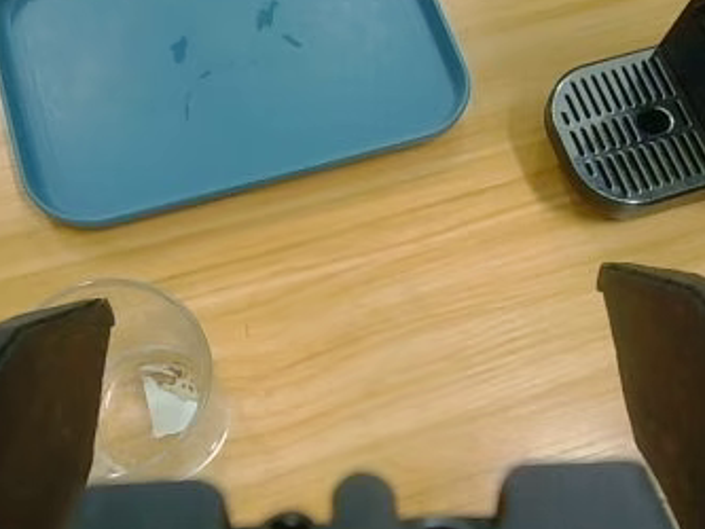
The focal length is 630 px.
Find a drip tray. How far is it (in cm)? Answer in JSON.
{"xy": [625, 136], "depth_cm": 32.1}
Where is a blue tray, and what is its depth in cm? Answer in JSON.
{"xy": [193, 62], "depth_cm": 34.3}
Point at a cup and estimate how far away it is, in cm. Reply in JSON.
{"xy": [166, 413], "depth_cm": 29.0}
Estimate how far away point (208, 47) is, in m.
0.346
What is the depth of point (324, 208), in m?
0.327
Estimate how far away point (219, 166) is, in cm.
32.8
